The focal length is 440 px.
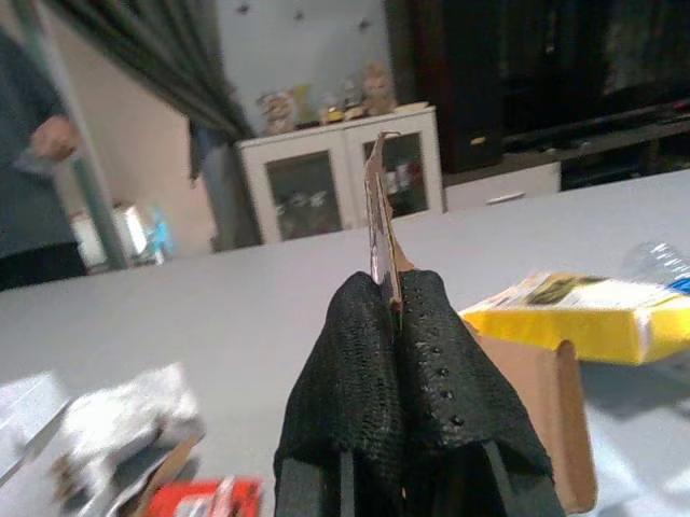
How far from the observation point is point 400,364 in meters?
0.068

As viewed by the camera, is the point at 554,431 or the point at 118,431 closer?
the point at 554,431

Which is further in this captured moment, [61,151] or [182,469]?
[61,151]

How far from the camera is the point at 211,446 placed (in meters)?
0.318

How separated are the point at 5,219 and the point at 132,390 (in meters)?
0.880

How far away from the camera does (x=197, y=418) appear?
334mm

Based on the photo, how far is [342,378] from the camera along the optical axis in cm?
6.2

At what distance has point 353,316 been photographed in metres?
0.073

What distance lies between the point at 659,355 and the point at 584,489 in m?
0.109

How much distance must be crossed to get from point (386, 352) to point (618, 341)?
23.9cm

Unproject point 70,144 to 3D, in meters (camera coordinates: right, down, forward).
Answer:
(-0.645, -0.264, 1.014)

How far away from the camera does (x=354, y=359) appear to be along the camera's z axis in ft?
0.214

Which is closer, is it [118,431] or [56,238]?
[118,431]

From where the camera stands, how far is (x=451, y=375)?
63mm

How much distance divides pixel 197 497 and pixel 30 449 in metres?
0.184

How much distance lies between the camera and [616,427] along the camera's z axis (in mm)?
264

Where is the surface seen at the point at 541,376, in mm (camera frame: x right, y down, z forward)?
(100, 61, 224)
